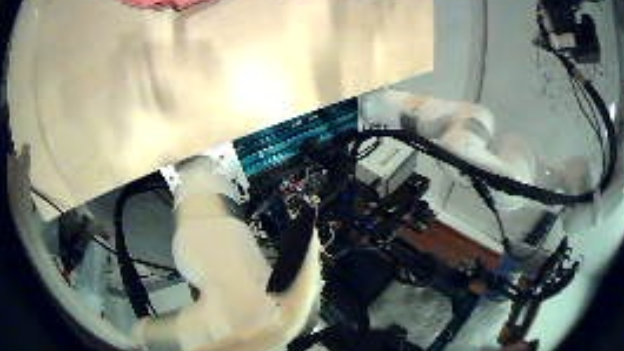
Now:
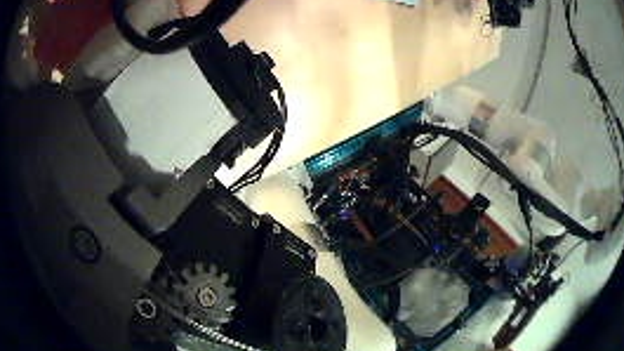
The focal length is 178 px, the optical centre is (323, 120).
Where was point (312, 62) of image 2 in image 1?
[237, 48]
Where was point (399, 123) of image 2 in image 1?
[337, 130]
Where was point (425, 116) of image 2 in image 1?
[363, 123]
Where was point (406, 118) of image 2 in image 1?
[344, 125]
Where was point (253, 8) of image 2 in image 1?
[199, 5]
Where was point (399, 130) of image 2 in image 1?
[338, 137]
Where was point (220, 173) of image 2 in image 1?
[154, 141]
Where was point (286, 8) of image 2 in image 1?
[221, 7]
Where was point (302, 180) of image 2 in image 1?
[236, 175]
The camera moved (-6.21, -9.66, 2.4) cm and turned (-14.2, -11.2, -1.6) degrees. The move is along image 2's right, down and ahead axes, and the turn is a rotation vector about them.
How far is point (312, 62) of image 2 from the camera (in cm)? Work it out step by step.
Match in image 1: (237, 48)
Lens distortion: too large to triangulate
Depth: about 19.2 cm
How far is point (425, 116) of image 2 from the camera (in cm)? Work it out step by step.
Match in image 1: (363, 123)
Lens distortion: too large to triangulate
Depth: about 43.2 cm
